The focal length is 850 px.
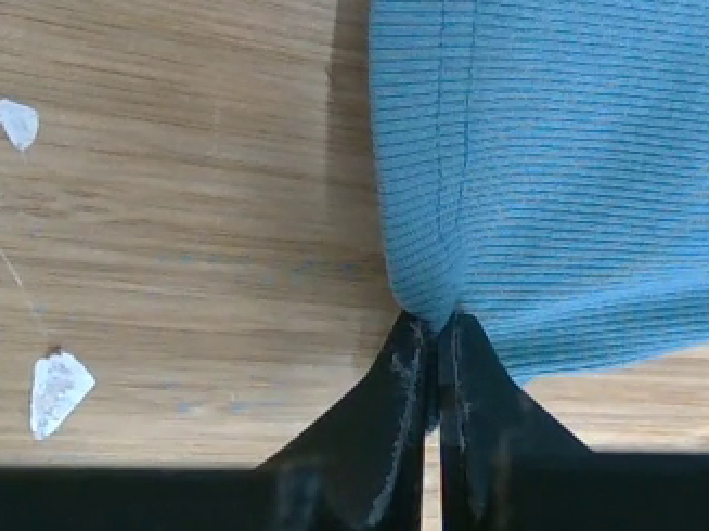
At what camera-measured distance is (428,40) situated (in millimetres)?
127

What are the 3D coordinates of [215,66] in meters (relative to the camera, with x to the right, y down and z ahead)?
(-0.020, -0.029, 0.124)

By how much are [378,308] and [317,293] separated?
0.011 meters

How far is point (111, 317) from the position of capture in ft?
0.455

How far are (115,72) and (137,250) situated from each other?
0.091 ft

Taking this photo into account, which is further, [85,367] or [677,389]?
[677,389]

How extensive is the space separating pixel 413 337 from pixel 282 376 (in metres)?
0.032

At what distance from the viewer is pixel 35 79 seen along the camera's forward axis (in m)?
0.120

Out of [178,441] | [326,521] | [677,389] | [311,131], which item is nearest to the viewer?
[326,521]

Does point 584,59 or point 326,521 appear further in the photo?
point 584,59

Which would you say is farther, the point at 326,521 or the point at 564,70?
the point at 564,70

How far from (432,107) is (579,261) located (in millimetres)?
41

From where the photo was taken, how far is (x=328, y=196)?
0.451ft

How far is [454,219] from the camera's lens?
140mm

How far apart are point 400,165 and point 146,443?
0.212 feet

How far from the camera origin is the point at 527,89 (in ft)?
0.443

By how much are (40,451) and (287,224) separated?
0.056 m

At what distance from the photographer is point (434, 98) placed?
131mm

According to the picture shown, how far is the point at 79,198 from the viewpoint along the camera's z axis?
12.9 cm

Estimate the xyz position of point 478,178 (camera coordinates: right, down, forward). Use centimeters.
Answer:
(2.1, -1.4, 13.9)

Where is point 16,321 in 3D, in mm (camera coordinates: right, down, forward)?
(-51, 8, 136)

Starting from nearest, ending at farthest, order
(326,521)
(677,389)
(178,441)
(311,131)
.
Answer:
(326,521), (311,131), (178,441), (677,389)

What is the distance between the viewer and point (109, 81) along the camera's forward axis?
122mm
